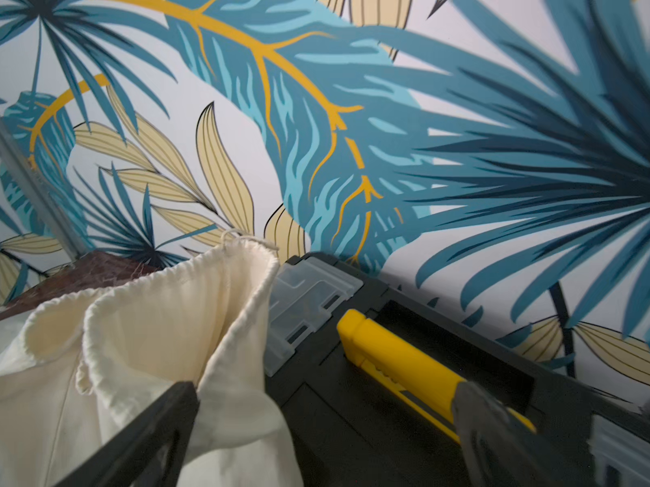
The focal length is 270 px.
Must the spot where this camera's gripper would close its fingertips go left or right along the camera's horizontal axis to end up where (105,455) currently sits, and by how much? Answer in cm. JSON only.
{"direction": "left", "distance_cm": 5.1}

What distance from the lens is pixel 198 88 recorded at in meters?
0.377

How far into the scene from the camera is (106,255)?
71.0 cm

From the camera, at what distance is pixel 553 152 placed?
274 mm

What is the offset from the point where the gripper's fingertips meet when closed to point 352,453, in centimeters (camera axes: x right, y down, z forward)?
(1.8, 8.2, 8.9)

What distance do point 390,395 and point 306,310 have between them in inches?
4.18

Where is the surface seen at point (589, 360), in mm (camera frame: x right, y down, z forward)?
(357, 147, 373)

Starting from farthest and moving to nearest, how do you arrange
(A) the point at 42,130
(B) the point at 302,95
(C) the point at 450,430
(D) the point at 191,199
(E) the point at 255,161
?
1. (A) the point at 42,130
2. (D) the point at 191,199
3. (E) the point at 255,161
4. (B) the point at 302,95
5. (C) the point at 450,430

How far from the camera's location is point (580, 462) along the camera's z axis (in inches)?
6.80

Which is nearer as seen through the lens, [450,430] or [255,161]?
[450,430]

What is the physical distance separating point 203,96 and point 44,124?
0.422 meters

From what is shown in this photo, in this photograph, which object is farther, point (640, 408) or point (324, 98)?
point (640, 408)

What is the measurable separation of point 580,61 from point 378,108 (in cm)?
17.7

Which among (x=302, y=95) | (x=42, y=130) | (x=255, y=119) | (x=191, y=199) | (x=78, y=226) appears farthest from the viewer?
(x=78, y=226)

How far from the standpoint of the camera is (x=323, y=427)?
0.652 feet

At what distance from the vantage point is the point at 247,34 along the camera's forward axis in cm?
31.9

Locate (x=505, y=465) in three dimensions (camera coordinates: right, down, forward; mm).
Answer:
(47, 54, 72)

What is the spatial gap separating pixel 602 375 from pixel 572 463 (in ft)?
1.006

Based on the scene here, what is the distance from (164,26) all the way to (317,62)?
0.215 m

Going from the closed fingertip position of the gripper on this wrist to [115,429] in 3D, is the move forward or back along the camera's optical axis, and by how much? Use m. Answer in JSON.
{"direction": "forward", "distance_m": 0.053}

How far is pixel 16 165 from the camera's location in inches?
24.16

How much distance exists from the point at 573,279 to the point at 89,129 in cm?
78.5

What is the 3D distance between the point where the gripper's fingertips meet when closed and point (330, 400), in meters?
0.132

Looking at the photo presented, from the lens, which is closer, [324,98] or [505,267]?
[324,98]

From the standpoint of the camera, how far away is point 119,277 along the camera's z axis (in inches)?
25.13

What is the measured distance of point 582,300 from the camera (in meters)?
0.337

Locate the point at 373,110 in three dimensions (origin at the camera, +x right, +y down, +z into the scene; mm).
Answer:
(55, -143, 313)
